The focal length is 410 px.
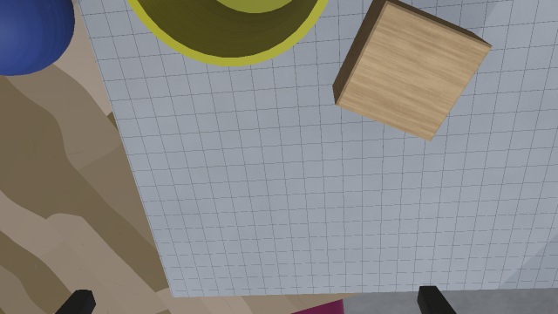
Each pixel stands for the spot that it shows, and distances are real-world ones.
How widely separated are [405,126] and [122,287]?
0.787 ft

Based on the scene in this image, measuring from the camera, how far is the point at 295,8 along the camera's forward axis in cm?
17.0

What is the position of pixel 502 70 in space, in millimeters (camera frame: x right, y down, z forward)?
(115, -44, 212)

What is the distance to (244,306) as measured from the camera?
314mm

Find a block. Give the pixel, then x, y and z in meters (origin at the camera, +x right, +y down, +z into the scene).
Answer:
[407,68], at (0.058, -0.040, 0.186)

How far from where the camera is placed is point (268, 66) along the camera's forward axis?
21.8cm

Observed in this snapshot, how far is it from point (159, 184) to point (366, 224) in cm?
13.5

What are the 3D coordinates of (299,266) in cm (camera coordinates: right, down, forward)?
(1.4, 7.6, 28.8)

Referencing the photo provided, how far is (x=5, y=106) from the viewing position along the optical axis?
24.1 centimetres

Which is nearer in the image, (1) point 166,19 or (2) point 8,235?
(1) point 166,19

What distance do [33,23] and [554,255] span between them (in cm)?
32.1

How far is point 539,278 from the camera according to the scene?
11.06 inches

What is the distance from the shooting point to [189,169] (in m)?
0.253

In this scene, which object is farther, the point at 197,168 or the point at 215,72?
the point at 197,168

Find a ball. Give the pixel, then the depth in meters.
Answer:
(33, 34), 0.170 meters

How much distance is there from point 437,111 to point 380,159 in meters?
0.054

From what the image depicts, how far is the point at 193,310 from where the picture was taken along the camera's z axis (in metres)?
0.320

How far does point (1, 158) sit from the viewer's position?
25.9 cm
